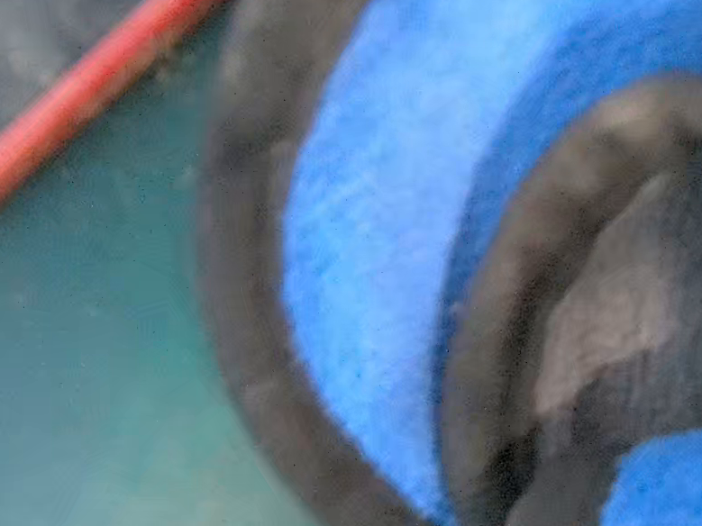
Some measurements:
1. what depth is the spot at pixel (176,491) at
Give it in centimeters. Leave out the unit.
8.2
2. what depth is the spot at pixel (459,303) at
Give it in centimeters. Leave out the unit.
7.4
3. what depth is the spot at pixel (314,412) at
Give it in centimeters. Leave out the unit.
7.8
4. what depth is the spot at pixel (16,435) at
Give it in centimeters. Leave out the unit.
8.4
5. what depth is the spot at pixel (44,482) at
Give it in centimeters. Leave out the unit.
8.5
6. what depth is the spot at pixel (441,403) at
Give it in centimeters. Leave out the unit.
7.6
